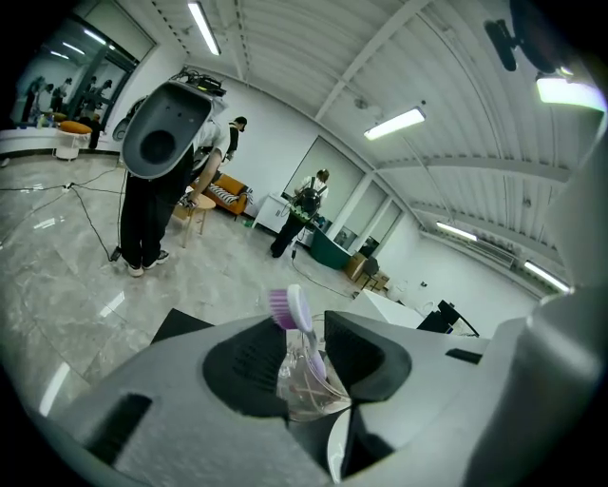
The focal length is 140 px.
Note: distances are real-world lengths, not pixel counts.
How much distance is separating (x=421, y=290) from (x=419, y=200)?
109.60 inches

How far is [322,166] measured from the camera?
3.237 m

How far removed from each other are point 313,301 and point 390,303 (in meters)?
0.907

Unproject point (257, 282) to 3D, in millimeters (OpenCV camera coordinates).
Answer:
(-492, 426, 1470)

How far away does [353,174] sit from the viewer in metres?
3.455

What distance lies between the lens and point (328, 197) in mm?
3565

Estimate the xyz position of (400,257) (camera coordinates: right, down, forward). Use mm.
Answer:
(3384, 530, 4491)

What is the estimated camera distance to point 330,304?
1.896 metres

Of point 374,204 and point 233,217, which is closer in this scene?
point 233,217

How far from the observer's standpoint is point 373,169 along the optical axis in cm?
333.6

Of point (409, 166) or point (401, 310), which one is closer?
point (401, 310)

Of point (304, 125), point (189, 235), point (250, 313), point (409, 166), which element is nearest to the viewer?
point (250, 313)

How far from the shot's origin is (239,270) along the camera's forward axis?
4.758 ft

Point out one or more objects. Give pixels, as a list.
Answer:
- cup (307, 380)
- toothbrush (288, 309)

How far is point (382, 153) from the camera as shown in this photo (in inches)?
104.79

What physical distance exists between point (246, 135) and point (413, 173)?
3.722 m

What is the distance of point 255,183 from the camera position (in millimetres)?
2998

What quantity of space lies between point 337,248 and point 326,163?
2083 mm
